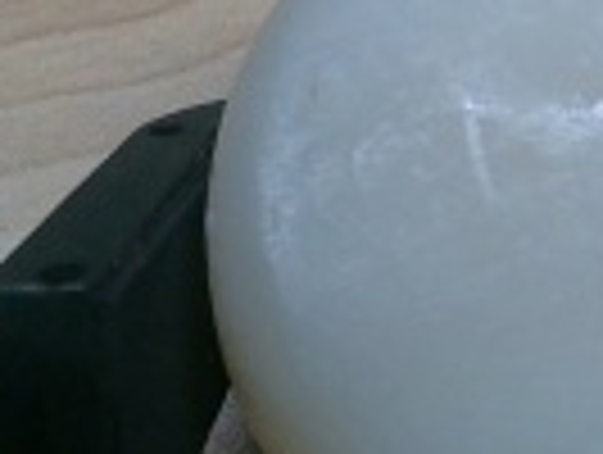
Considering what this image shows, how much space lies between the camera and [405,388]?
6.9 centimetres

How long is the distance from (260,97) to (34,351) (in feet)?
0.077

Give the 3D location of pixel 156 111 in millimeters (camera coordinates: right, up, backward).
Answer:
(-18, 15, -131)

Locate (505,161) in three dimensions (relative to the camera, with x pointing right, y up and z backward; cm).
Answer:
(1.5, 0.5, -6.9)

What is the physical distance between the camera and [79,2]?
139 mm

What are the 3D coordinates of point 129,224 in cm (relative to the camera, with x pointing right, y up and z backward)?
(-1.2, 0.0, -7.7)

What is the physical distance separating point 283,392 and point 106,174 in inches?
1.00

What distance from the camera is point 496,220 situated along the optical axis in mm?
69

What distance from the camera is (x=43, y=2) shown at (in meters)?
0.139

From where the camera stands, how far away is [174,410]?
0.262 feet

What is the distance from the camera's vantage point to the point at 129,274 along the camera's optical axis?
0.073m

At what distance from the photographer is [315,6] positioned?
7.8 cm

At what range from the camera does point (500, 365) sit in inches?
2.67

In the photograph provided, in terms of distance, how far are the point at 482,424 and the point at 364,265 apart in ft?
0.045

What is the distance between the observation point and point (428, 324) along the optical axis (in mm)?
69

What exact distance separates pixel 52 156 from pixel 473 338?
7.7cm
